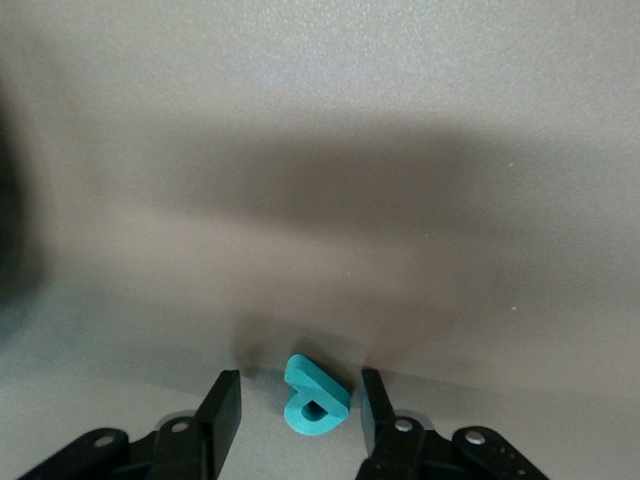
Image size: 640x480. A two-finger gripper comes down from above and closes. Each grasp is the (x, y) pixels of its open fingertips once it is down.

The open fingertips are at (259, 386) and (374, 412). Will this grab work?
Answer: Yes

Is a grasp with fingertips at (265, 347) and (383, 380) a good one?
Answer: No

